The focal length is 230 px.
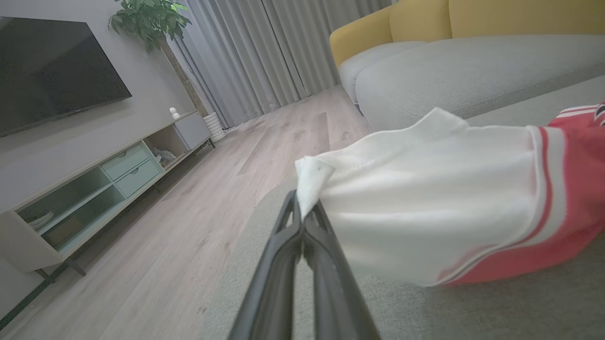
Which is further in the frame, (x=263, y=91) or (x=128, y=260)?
(x=263, y=91)

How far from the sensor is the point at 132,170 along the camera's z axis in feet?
5.715

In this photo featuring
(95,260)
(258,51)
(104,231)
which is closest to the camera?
(95,260)

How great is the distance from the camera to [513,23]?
0.839m

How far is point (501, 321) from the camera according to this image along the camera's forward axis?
0.134 meters

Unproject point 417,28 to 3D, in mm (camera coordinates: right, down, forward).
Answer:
(846, -1121, 1655)

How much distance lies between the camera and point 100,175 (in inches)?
60.96

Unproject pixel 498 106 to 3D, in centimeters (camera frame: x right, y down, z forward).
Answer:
(41.6, -15.6, 47.2)

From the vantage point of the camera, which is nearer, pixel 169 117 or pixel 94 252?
pixel 94 252

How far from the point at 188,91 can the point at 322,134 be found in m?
2.154

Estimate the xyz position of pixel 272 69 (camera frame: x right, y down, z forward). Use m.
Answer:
(-0.441, -1.638, 3.396)

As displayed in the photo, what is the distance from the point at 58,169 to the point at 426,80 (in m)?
2.259

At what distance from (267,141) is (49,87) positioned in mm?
1622

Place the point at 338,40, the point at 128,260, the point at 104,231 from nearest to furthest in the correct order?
the point at 128,260, the point at 104,231, the point at 338,40

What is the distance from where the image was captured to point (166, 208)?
1706mm

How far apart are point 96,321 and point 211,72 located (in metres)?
3.441

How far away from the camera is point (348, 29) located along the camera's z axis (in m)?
2.386

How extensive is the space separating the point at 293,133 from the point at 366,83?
1028 mm

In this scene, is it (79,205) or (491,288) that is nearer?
(491,288)

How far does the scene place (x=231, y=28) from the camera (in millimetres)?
3169

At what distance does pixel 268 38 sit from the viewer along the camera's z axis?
320.6cm

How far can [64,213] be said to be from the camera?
1.320 meters

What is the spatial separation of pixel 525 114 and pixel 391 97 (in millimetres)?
481
